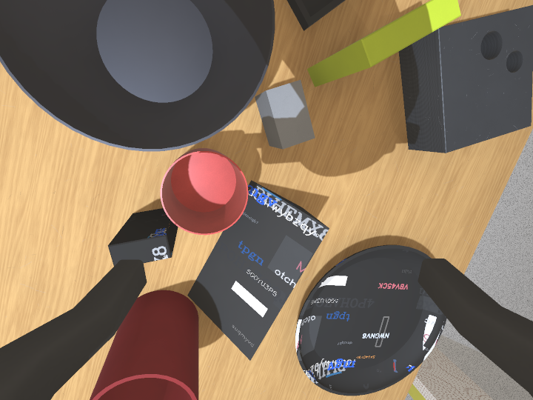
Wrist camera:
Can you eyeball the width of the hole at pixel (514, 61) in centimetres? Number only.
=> 2
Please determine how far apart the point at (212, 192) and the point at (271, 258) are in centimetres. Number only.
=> 8
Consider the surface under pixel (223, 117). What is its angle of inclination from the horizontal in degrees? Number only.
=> 70
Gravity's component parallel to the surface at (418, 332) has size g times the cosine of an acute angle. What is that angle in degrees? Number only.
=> 62
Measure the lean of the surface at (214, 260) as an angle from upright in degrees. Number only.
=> 43
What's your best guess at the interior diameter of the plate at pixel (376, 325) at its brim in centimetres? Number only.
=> 20
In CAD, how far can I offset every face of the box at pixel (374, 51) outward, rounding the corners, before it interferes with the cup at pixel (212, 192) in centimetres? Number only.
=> 11
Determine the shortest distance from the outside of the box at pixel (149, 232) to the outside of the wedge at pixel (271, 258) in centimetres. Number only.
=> 4
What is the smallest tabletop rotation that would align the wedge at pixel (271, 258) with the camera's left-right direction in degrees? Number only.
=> 60
